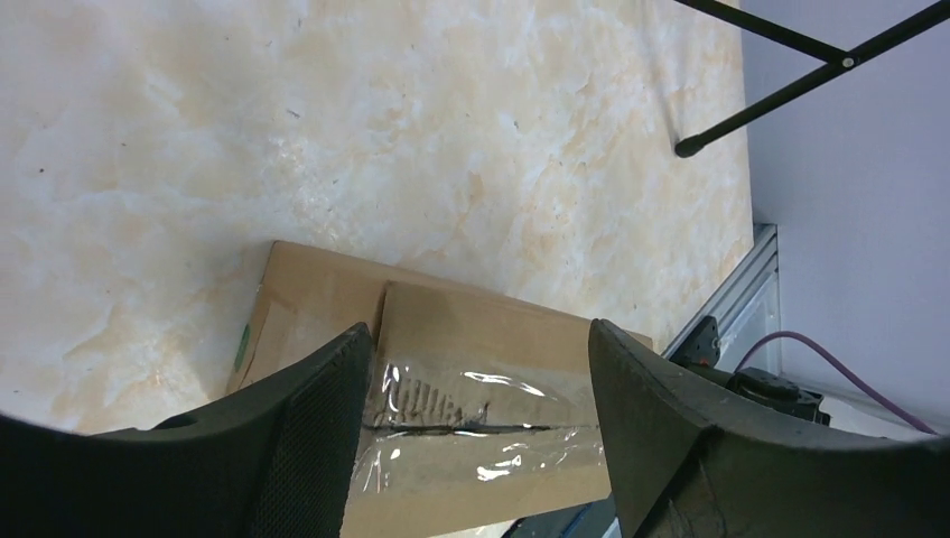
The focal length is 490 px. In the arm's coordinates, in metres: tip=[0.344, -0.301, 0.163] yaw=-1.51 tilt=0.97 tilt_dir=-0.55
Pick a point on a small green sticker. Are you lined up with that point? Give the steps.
Small green sticker: at (245, 336)
Where the gripper would land, going straight down: (433, 316)
Offset right in the image ~ -0.033 m
Offset up in the image ~ -0.025 m
Image right, in the arm's axes = (cos(yaw), sin(yaw)) = (cos(-1.51), sin(-1.51)) = (0.061, -0.998)
Image up, in the arm's axes = (-sin(yaw), cos(yaw)) = (0.998, 0.061)
Move = offset right * image right + offset up * image up = -0.033 * (0.061, -0.998) + (-0.025) * (0.998, 0.061) = (-0.027, 0.031) m
New position = tip + move = (0.344, -0.301) + (-0.027, 0.031) = (0.317, -0.270) m
Distance to move = sqrt((-0.027)**2 + 0.031**2) = 0.041 m
Lined up (within 0.02 m)? 0.041 >= 0.02, so no
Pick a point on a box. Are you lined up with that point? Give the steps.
Box: at (444, 484)
Where the gripper would land, going straight down: (433, 316)
Offset right in the image ~ 0.004 m
Offset up in the image ~ -0.064 m
Image right, in the arm's axes = (cos(yaw), sin(yaw)) = (cos(-1.51), sin(-1.51)) = (0.061, -0.998)
Image up, in the arm's axes = (-sin(yaw), cos(yaw)) = (0.998, 0.061)
Move = offset right * image right + offset up * image up = 0.004 * (0.061, -0.998) + (-0.064) * (0.998, 0.061) = (-0.064, -0.008) m
New position = tip + move = (0.344, -0.301) + (-0.064, -0.008) = (0.280, -0.309) m
Distance to move = sqrt((-0.064)**2 + (-0.008)**2) = 0.064 m
Lined up (within 0.02 m)? 0.064 >= 0.02, so no
